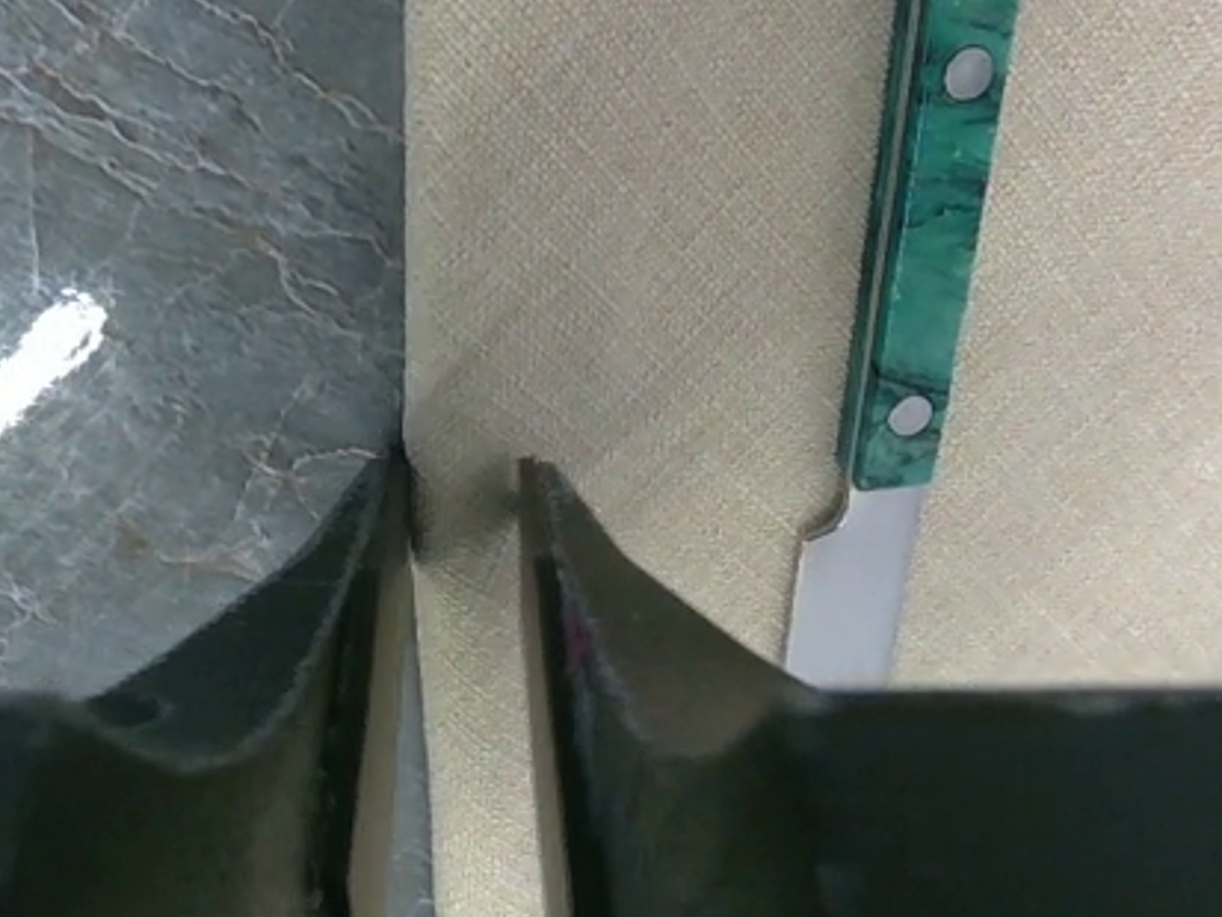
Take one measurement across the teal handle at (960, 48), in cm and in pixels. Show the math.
True span ≈ 1.4 cm
Endpoints: (895, 37), (1008, 57)
Span in the image = sqrt((1008 - 895)^2 + (57 - 37)^2) = 115 px
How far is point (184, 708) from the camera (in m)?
0.07
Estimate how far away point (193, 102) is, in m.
0.13
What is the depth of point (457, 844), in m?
0.18
